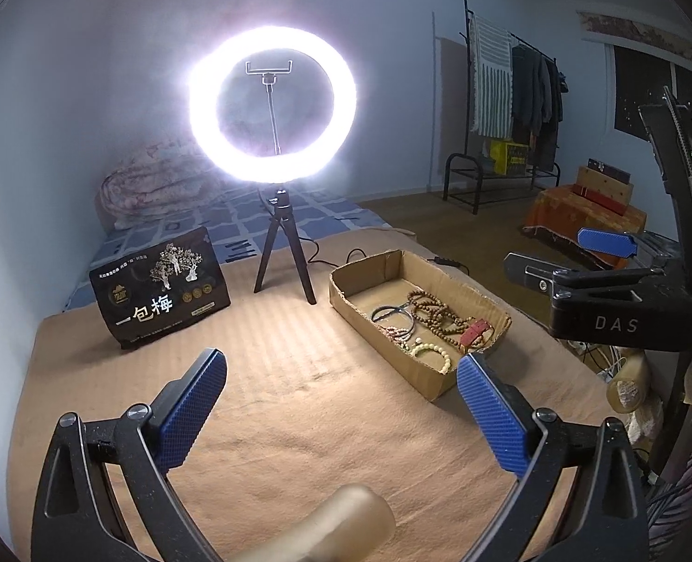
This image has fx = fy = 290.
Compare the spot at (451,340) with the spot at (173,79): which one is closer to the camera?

The spot at (451,340)

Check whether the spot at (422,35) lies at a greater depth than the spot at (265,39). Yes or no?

Yes

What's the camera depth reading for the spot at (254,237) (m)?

Around 0.781 metres

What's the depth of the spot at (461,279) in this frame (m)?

Around 0.576 metres

